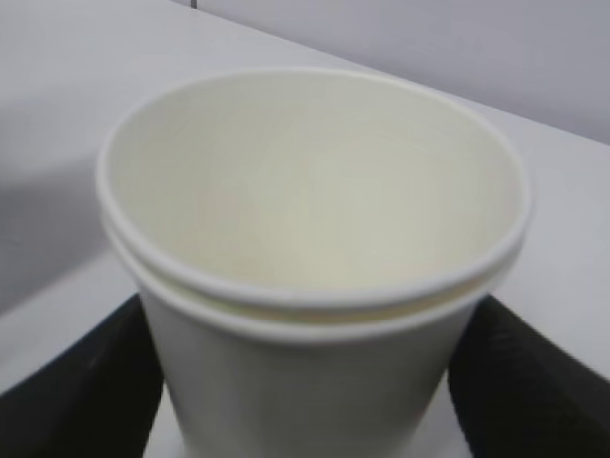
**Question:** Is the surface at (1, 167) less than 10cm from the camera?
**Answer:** No.

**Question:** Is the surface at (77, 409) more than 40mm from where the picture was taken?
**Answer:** Yes.

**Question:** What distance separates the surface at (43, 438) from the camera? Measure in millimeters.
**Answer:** Roughly 68mm.

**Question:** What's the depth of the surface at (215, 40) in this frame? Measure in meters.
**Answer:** Roughly 0.405m.

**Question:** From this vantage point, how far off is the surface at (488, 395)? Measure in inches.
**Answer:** Roughly 4.0in.

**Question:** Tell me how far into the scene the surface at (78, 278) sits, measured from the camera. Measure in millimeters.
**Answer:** Roughly 196mm.

